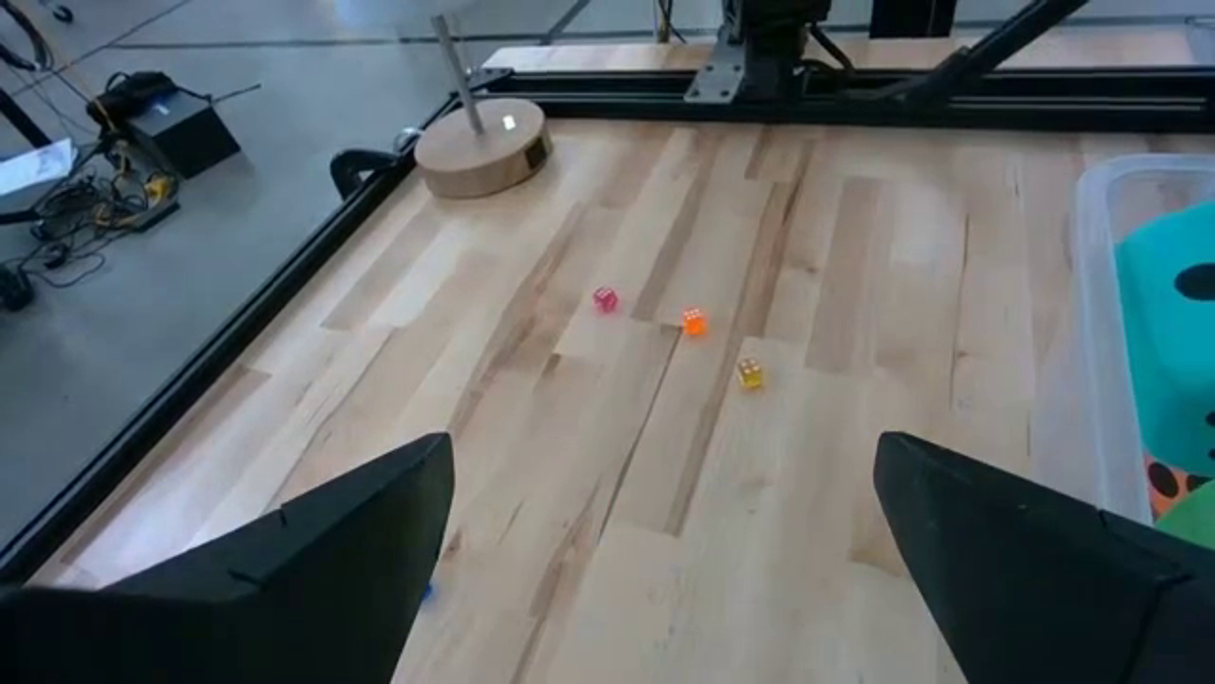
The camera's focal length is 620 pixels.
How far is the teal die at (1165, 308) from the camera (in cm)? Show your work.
Real span ≈ 9.3 cm
Edges: (1165, 215), (1165, 462)
Apparent span = 462 − 215 = 247 px
Depth = focal length × real span ÷ apparent span = 620 × 9.3 ÷ 247 = 23.3 cm
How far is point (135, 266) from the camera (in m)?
2.441
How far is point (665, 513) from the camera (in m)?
0.354
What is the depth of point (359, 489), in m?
0.081
